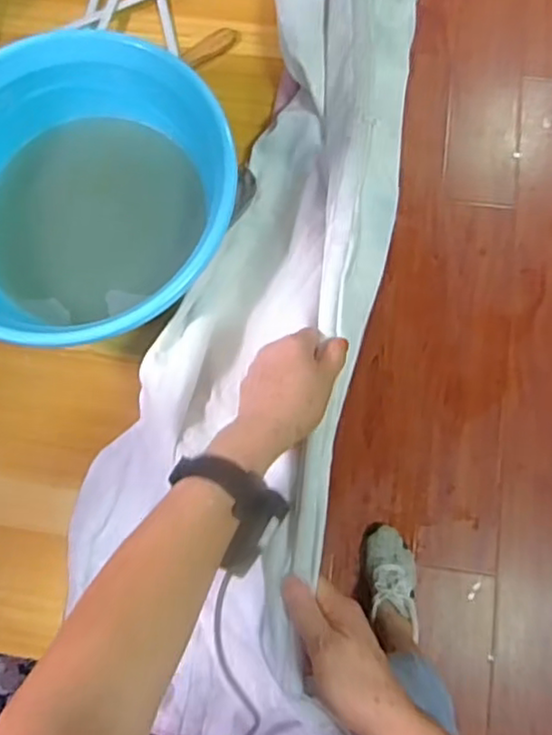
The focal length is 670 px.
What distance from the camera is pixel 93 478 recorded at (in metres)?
0.73

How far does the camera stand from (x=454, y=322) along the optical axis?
1.50 m

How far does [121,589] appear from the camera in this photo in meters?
0.39

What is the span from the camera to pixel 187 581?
420 mm

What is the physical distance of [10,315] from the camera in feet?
2.28

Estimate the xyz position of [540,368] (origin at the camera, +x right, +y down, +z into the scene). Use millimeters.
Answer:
(562, -1, 1445)

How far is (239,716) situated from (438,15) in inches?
64.88

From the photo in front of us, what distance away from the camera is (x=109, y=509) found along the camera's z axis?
70.3 cm

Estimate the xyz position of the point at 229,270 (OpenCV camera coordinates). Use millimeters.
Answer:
(-52, -108, 738)

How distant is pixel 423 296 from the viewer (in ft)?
4.99

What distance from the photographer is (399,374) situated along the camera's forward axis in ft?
4.86

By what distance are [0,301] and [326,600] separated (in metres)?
0.46

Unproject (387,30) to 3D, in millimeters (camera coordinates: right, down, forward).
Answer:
(135, -413, 809)

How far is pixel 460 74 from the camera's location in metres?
1.63

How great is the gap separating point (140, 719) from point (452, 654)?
3.607 ft

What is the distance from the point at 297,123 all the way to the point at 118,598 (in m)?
0.59

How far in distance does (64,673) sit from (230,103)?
2.298 feet
